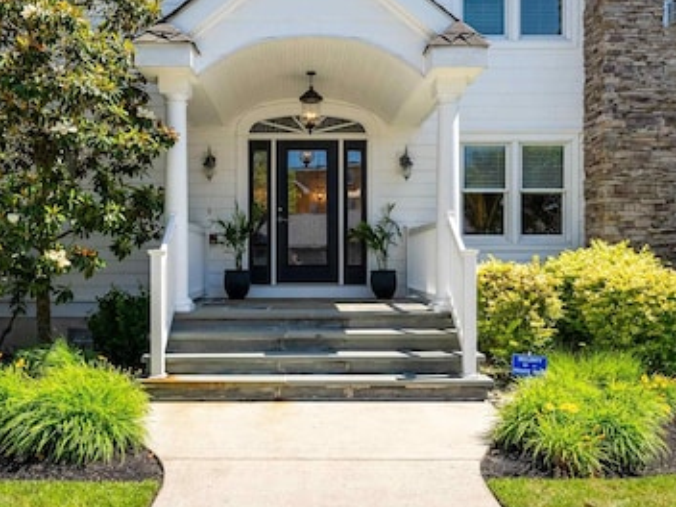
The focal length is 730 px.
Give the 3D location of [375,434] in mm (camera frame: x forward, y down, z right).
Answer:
(6522, 1564, 316)

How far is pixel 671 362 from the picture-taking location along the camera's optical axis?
28.7 feet

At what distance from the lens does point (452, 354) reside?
26.6 feet

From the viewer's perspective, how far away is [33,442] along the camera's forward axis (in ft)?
18.1

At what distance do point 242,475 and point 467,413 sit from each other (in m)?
2.61

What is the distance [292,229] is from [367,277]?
4.42 ft

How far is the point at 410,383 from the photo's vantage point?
304 inches

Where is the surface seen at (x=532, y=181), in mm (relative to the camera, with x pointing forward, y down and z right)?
(11223, -1109, 2950)

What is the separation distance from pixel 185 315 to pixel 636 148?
6569 millimetres

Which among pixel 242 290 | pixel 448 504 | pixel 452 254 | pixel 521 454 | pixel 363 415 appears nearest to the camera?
pixel 448 504

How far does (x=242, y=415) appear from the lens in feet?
23.1

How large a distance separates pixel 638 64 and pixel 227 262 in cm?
651

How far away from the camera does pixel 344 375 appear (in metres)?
7.96

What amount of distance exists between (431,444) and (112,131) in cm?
453

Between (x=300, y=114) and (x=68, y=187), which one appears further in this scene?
(x=300, y=114)

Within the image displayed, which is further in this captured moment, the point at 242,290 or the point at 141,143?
the point at 242,290

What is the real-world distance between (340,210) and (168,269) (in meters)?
3.64

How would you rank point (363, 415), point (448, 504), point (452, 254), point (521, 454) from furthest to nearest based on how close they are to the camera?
1. point (452, 254)
2. point (363, 415)
3. point (521, 454)
4. point (448, 504)

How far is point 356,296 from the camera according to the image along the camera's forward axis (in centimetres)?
1080

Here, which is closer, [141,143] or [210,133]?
[141,143]

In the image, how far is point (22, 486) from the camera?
16.6 ft

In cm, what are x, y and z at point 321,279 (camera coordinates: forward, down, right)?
(1117, 38, -26)

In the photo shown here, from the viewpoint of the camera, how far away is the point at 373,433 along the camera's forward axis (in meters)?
6.58
